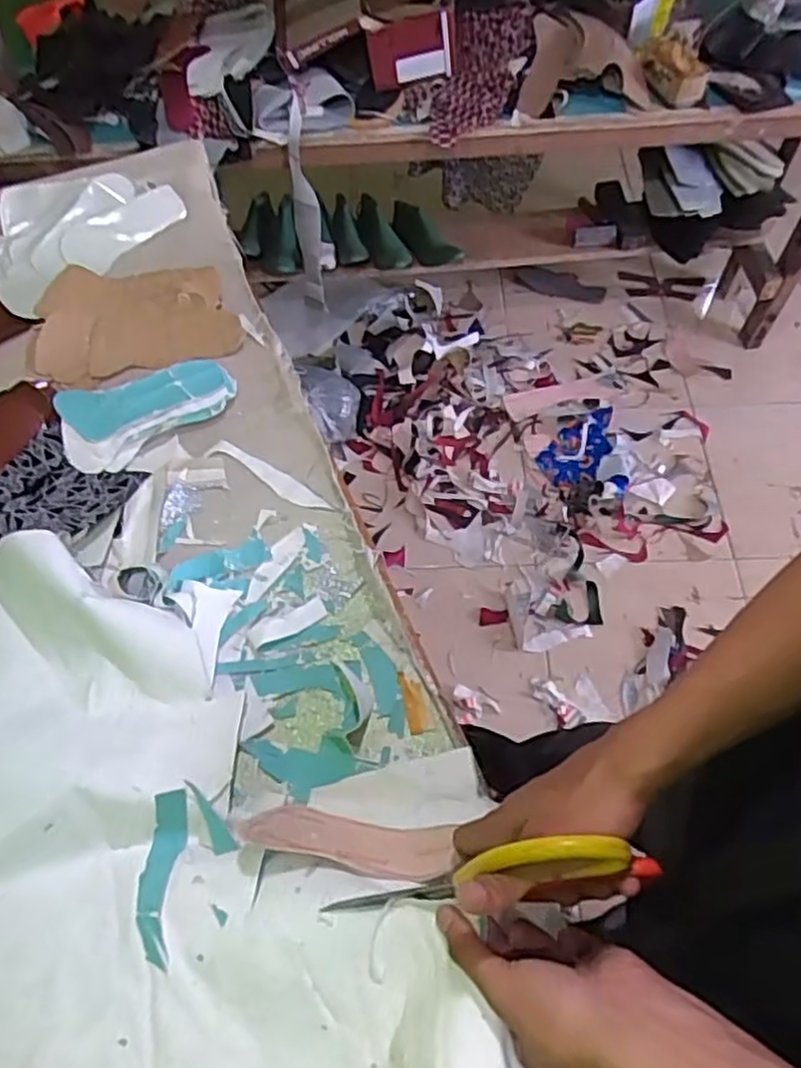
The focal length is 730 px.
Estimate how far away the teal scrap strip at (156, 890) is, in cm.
52.6
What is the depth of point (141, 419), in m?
0.72
